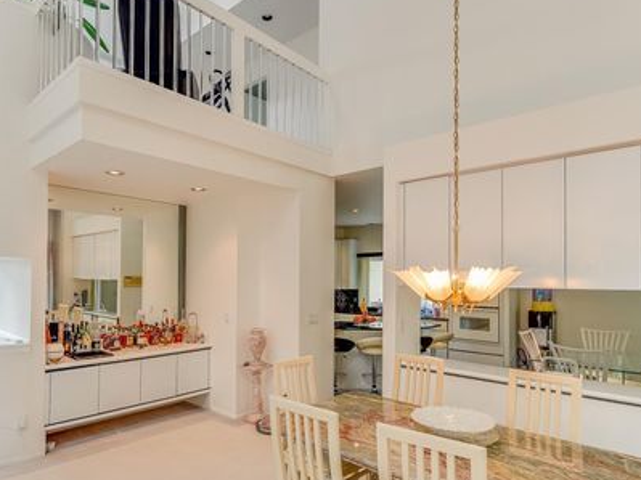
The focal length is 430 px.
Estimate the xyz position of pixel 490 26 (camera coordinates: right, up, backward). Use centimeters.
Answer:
(155, 196, -435)

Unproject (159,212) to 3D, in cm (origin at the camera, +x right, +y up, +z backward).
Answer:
(-199, 33, -522)

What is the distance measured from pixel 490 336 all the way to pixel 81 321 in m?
5.18

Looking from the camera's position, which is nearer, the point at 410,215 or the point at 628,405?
the point at 628,405

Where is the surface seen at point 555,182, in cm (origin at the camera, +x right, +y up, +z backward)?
(173, 41, -346)

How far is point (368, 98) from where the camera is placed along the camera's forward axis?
4985mm

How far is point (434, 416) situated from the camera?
7.68ft

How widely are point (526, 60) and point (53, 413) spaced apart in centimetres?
520

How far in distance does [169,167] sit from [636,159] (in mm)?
3385

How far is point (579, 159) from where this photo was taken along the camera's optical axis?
338 cm

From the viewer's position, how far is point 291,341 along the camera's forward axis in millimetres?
4489

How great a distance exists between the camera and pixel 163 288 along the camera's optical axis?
17.0ft

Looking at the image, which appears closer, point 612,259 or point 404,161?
point 612,259

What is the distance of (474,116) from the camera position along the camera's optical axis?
439cm

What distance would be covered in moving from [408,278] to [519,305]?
13.3 feet

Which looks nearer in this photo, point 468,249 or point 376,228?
point 468,249

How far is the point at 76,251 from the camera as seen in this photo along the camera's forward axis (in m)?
4.65

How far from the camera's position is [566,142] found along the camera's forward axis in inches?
132

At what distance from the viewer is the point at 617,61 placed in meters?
3.74

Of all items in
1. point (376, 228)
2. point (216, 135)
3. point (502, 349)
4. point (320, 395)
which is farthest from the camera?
point (376, 228)

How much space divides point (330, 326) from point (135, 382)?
214cm

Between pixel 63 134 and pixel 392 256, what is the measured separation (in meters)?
2.93

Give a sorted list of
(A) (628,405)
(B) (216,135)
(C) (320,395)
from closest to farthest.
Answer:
(A) (628,405)
(B) (216,135)
(C) (320,395)
